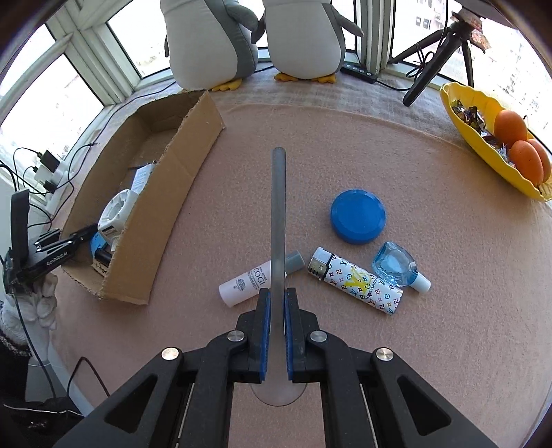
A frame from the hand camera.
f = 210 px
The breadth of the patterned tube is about twenty-three millimetres.
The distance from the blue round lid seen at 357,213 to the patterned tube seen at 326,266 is fifty-three millimetres.
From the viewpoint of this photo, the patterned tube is one hundred sixty-six millimetres away.
